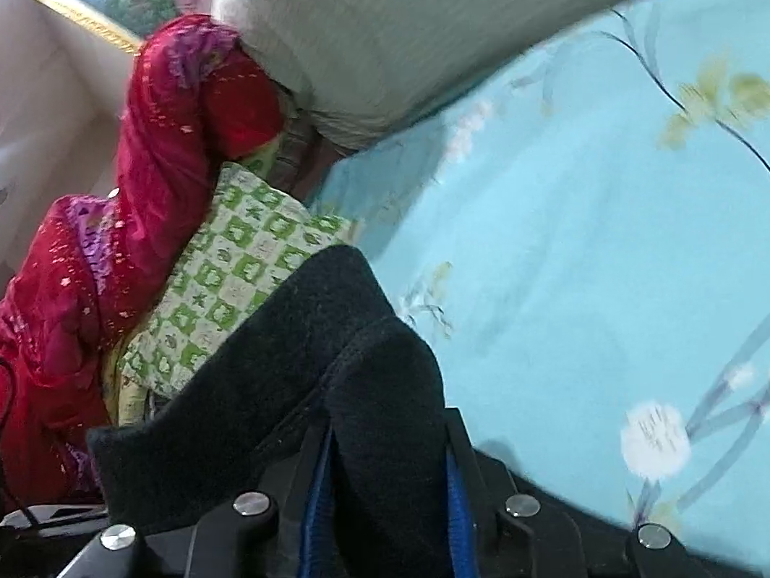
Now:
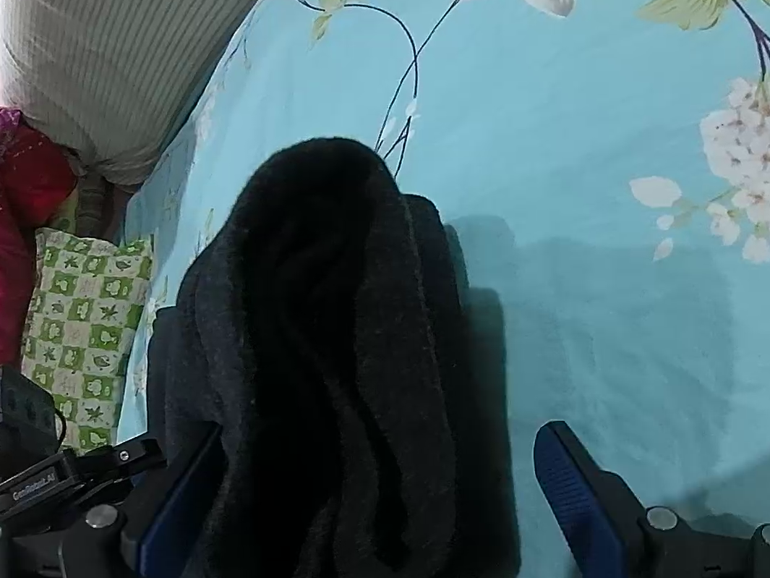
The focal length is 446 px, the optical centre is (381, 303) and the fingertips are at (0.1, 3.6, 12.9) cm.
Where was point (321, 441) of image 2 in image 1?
out of view
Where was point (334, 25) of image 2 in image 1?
[699, 145]
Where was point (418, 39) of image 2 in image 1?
out of view
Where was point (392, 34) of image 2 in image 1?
out of view
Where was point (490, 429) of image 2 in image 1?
out of view
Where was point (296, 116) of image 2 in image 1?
[614, 239]
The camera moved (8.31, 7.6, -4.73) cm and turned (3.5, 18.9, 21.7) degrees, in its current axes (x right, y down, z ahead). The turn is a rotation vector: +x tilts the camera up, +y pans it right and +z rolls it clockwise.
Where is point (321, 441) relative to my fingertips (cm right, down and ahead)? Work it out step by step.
In image 1: out of view, so can't triangulate
Estimated depth ~ 10.0 cm
Right of the camera = (x - centre x) * depth / focal length = (321 - 381) * 10.0 / 446 = -1.3 cm
Down from the camera = (y - centre y) * depth / focal length = (441 - 303) * 10.0 / 446 = 3.1 cm
From the fingertips = (right, down, depth) - fingertips = (-1.3, 3.1, 10.0) - (0.1, 3.6, 12.9) = (-1.4, -0.5, -2.9) cm
Is that point where the fingertips would close? maybe
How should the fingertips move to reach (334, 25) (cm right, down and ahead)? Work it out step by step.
In image 1: (699, 145)
Lens distortion: too large to triangulate
Estimated depth ~ 24.3 cm
Right of the camera ~ -3.0 cm
Down from the camera ~ -17.7 cm
From the fingertips = (right, down, depth) - fingertips = (-3.0, -17.7, 24.3) - (0.1, 3.6, 12.9) = (-3.1, -21.3, 11.4) cm
Is that point where the fingertips would close? no
